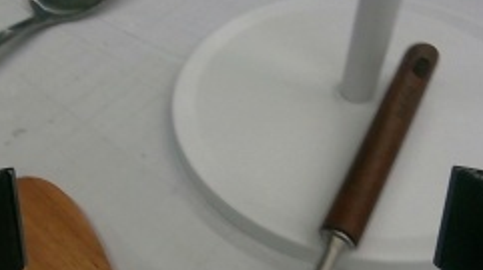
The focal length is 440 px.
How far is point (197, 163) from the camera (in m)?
0.223
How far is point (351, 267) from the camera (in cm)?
18.6
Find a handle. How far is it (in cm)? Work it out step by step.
Location: (355, 201)
Edges: (367, 133), (398, 147)
Size in the image = √((398 - 367)² + (147 - 133)²) = 34 px
Physical size ≈ 1.4 cm
Depth = focal length × physical size / size in the image = 440 × 1.4 / 34 = 18.1 cm
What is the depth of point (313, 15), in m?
0.293
